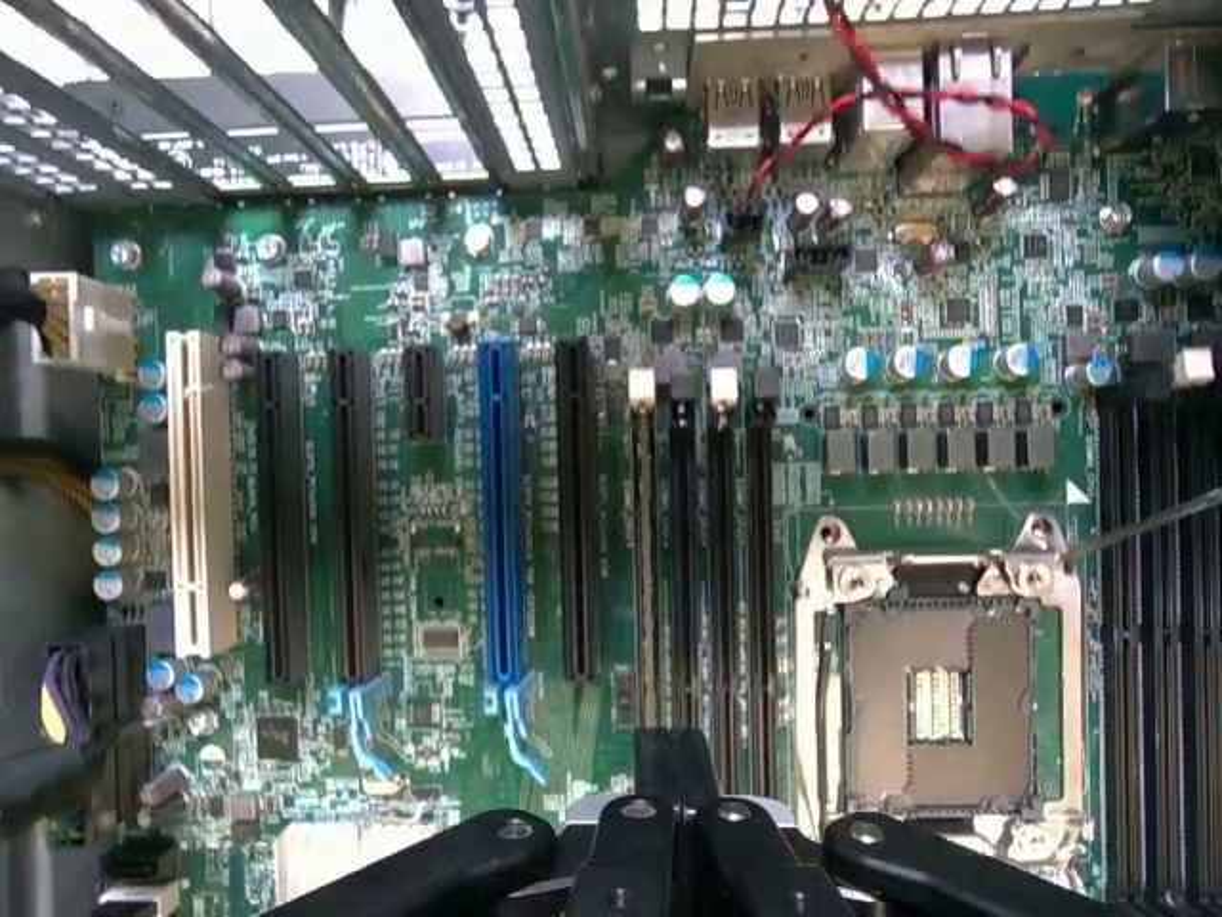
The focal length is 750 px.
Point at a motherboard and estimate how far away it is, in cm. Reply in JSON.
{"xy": [520, 478], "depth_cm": 20.6}
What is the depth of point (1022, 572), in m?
0.196
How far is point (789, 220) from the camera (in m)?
0.202
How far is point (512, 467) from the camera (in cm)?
20.3
